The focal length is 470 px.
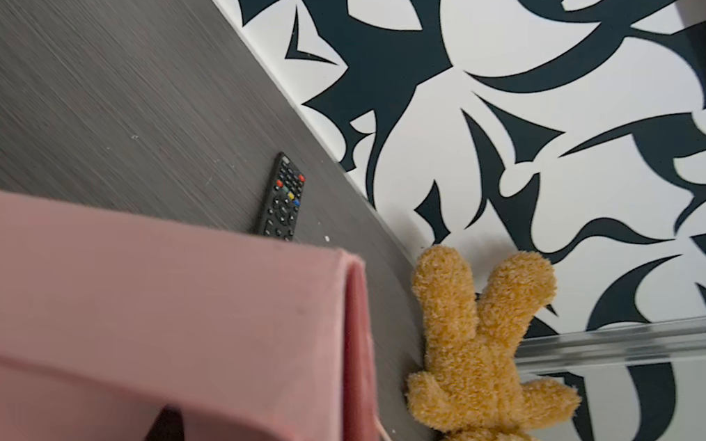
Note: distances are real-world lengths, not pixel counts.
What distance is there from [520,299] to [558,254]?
4.60 inches

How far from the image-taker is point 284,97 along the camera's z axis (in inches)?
22.24

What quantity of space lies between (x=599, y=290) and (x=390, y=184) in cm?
33.1

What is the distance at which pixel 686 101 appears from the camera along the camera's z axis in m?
0.553

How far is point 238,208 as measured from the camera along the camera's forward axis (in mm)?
447

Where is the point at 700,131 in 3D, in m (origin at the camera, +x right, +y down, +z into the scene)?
(0.365, -0.095, 0.576)

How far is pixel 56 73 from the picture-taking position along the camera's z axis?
1.026 feet

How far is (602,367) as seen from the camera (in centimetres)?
80.7

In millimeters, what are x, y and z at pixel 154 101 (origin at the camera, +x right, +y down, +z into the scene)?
(-179, -99, 386)

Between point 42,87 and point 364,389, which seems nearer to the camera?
point 364,389

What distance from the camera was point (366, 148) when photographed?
655 mm

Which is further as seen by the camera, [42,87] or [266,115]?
[266,115]

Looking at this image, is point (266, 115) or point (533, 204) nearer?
point (266, 115)

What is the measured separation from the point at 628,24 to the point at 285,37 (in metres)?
0.360

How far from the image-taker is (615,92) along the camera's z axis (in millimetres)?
559

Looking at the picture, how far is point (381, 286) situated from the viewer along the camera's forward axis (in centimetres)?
63.5

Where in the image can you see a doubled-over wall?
(353, 370)

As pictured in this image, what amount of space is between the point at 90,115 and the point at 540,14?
0.455m
